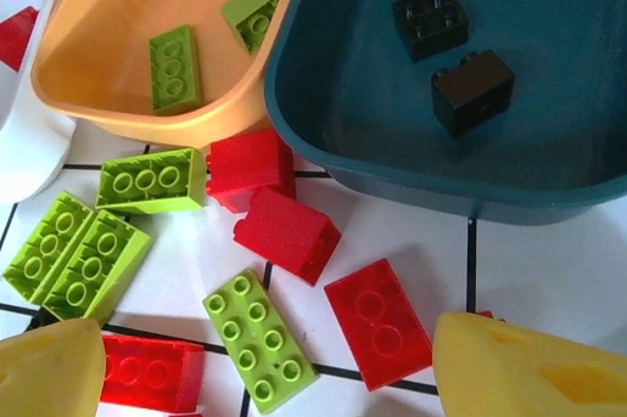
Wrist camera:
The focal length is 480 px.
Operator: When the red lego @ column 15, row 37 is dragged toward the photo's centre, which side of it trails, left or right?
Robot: left
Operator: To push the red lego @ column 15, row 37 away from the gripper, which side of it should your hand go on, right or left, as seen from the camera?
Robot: right
